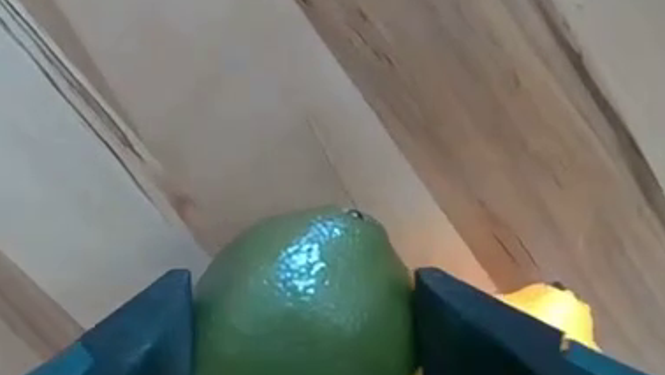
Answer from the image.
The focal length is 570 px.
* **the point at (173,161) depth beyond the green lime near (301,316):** 30 millimetres
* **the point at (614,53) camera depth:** 129 millimetres
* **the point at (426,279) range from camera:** 102 millimetres
